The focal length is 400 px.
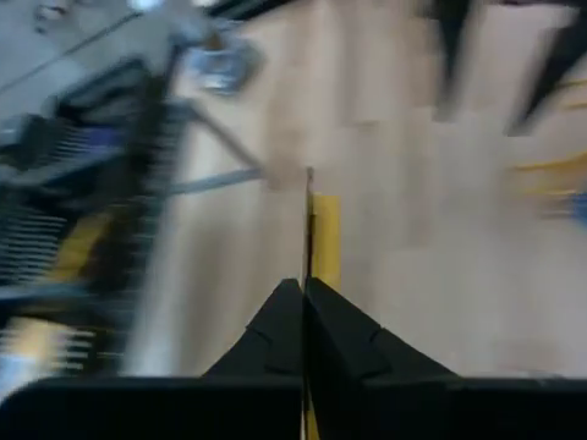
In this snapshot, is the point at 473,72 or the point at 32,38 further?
the point at 32,38

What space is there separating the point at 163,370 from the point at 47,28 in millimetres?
4652

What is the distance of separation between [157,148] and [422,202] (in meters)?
0.249

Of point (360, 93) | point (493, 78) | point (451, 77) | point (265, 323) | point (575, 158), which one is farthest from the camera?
point (360, 93)

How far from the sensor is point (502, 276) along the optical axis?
1.029 feet

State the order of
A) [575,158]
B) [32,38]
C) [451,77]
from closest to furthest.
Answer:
1. [451,77]
2. [575,158]
3. [32,38]

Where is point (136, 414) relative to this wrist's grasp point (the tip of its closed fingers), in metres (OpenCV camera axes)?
(-0.017, -0.003, -0.075)

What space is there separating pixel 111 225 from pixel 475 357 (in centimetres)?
28.8

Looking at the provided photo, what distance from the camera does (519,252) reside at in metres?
0.316

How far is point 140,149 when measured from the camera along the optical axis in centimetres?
33.4

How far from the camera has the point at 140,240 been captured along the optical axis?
0.320 m

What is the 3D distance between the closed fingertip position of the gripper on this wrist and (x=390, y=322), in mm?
249

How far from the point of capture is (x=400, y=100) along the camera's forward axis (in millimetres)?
439

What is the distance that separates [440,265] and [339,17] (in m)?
0.389

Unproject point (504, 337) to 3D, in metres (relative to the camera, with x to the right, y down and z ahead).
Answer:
(0.152, 0.085, 0.295)

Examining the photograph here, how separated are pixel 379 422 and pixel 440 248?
1.023 ft

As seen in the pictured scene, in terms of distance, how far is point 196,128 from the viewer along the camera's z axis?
1.967 ft

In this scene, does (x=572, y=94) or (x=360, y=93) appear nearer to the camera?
(x=572, y=94)

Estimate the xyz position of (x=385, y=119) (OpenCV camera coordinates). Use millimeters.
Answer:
(99, -109, 437)

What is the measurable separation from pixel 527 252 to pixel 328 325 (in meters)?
0.292

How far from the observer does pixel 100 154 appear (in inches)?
12.42

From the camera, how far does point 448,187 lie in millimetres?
368

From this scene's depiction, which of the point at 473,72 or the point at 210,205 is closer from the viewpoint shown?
the point at 473,72

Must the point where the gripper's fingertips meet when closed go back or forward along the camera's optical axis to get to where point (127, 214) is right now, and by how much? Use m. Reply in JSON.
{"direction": "forward", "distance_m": 0.200}

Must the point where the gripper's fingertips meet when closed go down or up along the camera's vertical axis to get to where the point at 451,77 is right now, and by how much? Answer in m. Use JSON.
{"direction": "up", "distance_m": 0.112}

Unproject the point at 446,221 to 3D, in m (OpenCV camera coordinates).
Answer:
(0.133, 0.002, 0.354)

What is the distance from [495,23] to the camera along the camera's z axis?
42.5 centimetres
